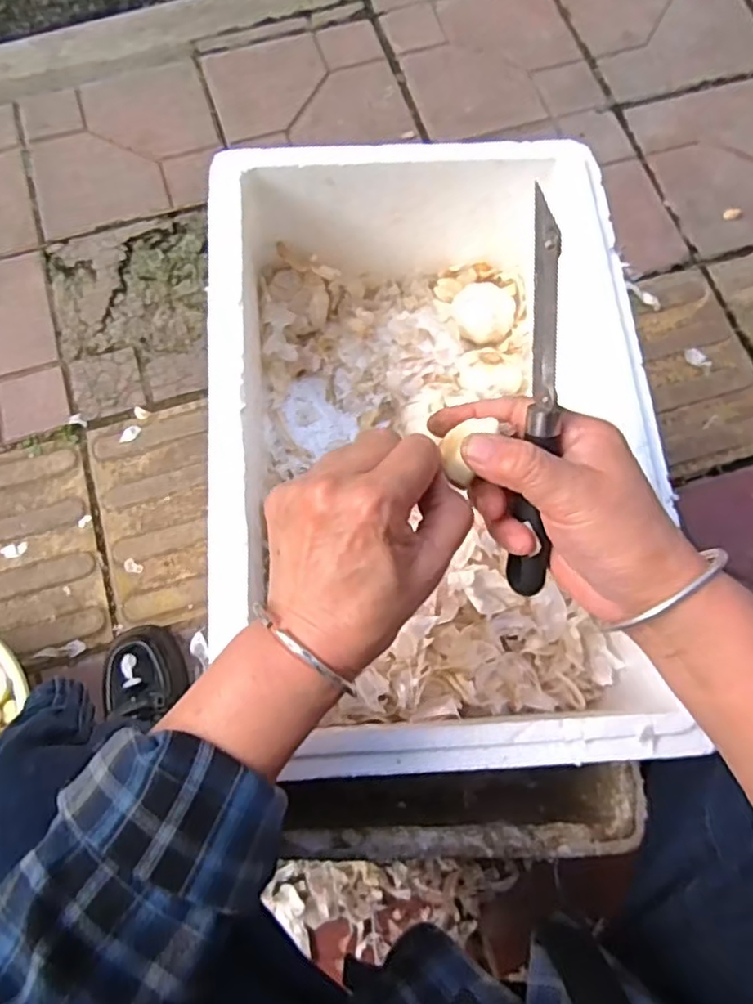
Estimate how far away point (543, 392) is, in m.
0.287
